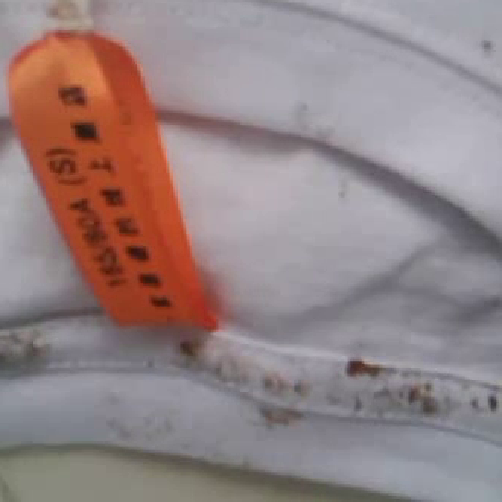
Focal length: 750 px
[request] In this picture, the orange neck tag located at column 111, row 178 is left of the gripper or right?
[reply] I'm going with left.
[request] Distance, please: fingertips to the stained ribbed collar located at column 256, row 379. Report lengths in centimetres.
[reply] My estimate: 0.3 cm.
